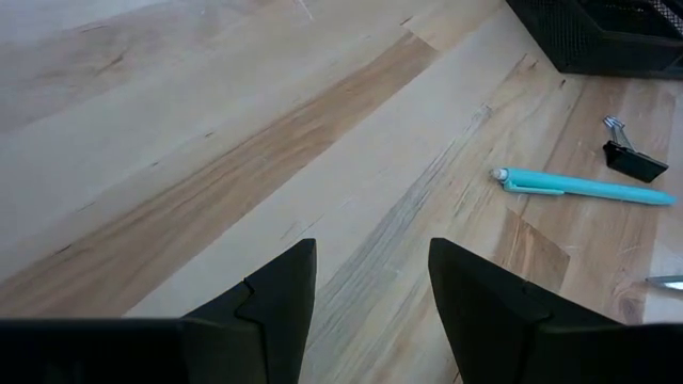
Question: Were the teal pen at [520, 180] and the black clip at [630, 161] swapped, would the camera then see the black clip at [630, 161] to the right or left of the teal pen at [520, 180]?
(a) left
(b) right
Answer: a

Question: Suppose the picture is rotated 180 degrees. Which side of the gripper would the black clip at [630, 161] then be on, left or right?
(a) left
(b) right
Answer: a

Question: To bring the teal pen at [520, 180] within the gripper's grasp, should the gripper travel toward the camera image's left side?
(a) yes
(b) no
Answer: b

